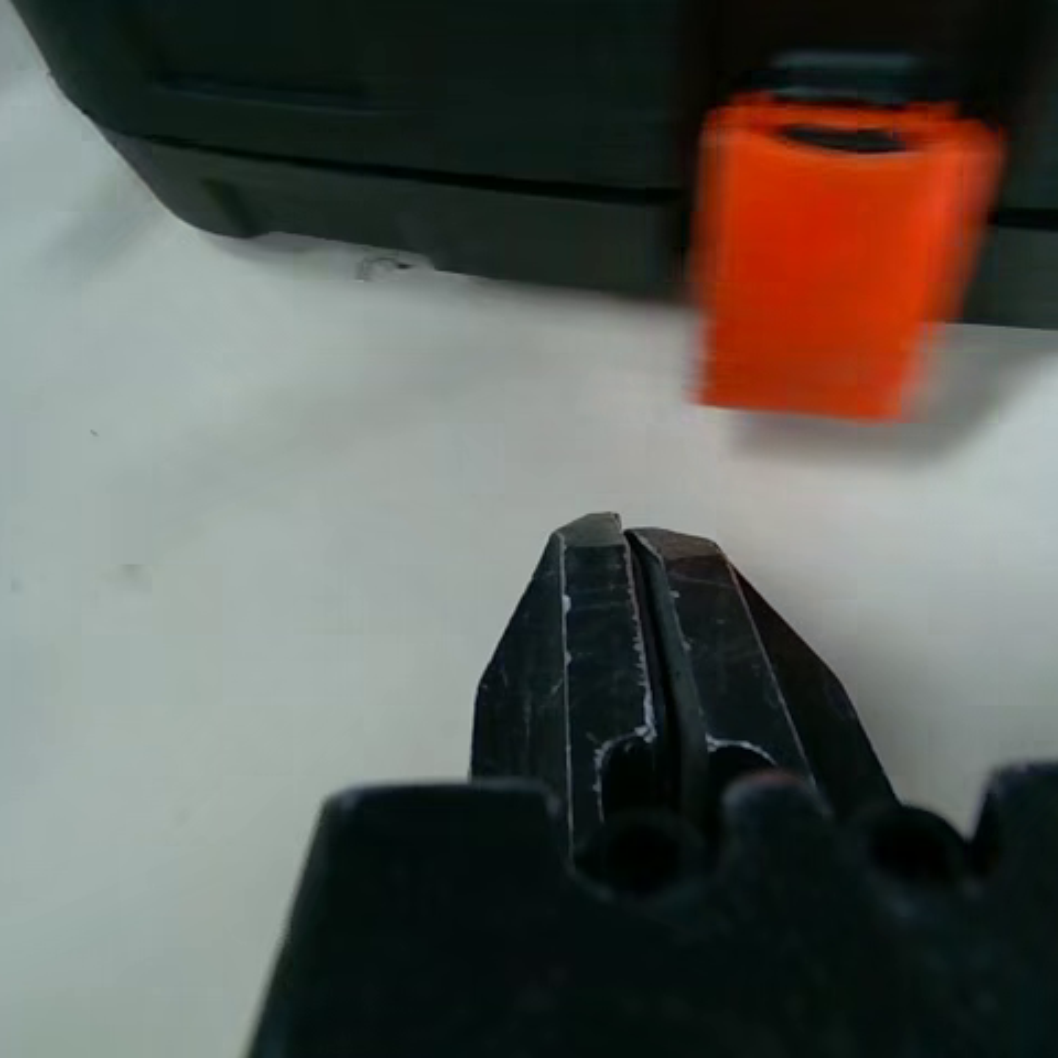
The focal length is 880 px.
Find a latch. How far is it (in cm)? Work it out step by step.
Pixel: (829, 252)
Edges: (829, 418), (854, 106)
Span in pixels = sqrt((854 - 829)^2 + (418 - 106)^2) = 313 px
Real span: about 3.4 cm
Distance = focal length * real span / span in pixels = 880 * 3.4 / 313 = 9.6 cm
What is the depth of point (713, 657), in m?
0.070
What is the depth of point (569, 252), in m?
0.128
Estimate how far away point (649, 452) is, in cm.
12.1
